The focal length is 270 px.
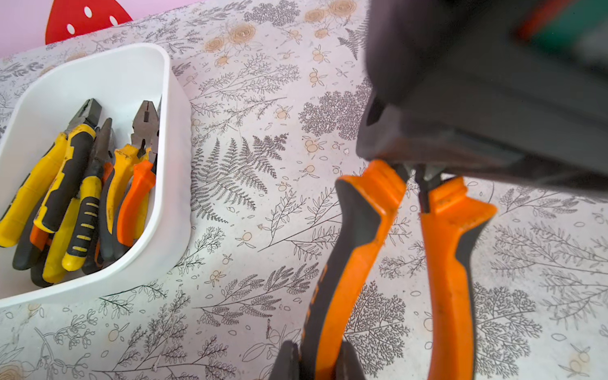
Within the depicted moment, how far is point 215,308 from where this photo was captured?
238 millimetres

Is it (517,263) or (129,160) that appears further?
(129,160)

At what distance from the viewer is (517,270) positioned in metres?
0.201

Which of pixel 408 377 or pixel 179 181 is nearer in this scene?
pixel 408 377

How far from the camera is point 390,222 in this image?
2.84 inches

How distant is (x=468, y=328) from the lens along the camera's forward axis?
7.1 cm

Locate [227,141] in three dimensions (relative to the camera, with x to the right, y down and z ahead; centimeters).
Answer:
(-8.4, -5.1, 31.7)

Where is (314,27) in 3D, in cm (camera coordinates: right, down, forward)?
(1.6, -20.7, 37.7)

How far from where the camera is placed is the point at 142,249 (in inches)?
8.05

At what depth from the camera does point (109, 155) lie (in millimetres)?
320

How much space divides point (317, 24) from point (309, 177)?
0.745 feet

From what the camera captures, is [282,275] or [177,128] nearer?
[282,275]

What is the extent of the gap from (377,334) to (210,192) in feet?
0.665

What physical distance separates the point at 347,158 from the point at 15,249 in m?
0.308

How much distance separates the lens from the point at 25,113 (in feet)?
1.015

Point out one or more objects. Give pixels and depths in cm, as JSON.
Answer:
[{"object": "shallow white plastic storage box", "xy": [173, 162], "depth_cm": 25.9}]

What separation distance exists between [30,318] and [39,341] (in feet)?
0.085

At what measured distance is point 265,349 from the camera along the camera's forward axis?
0.215 metres
